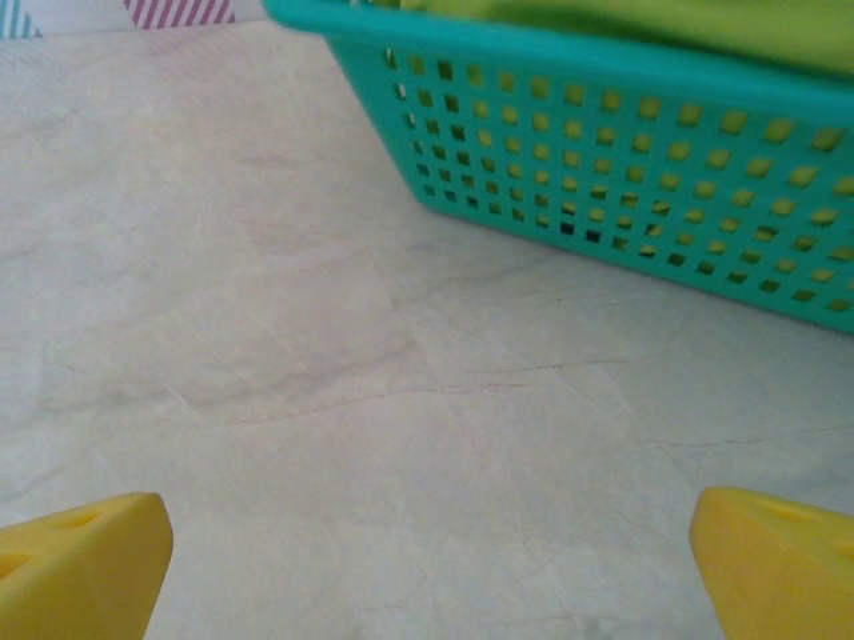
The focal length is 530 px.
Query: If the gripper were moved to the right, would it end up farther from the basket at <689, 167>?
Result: No.
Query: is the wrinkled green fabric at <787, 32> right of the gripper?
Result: Yes.
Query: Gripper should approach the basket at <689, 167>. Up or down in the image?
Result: Up.
